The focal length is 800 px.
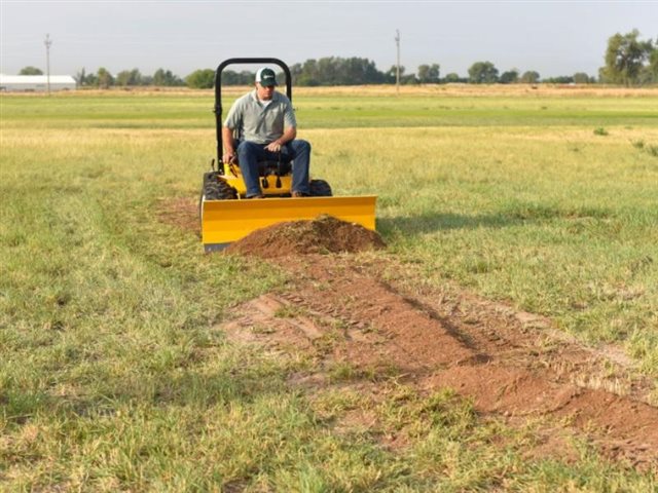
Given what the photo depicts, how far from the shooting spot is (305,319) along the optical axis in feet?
17.6

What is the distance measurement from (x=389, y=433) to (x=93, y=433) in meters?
1.32

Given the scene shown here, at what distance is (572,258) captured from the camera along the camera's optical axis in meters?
7.14

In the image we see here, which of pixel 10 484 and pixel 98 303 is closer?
pixel 10 484

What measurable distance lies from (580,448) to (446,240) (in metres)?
4.74

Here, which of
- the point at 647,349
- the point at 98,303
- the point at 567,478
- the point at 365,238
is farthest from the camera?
the point at 365,238

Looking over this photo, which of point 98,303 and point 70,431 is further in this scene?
point 98,303

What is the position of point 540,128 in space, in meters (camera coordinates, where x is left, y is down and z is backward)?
(-7.68, -4.28, -28.94)

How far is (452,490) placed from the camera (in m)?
3.09

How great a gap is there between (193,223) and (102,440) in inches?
248

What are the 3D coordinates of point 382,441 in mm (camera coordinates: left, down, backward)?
(-239, 863, -3523)

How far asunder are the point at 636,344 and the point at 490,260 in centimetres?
242

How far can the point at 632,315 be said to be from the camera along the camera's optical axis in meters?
5.35

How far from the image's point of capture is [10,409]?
376cm

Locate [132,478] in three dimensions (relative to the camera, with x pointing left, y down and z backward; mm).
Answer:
(784, 923, -3168)

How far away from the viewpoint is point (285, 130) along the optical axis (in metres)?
8.25

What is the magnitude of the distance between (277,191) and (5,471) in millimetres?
5341

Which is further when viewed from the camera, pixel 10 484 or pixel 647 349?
pixel 647 349

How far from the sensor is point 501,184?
1290 centimetres

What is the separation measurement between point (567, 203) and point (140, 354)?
290 inches

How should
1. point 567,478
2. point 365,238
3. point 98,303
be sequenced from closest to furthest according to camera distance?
point 567,478 → point 98,303 → point 365,238

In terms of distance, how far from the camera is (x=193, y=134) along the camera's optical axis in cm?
2697

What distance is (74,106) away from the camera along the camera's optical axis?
5759 cm
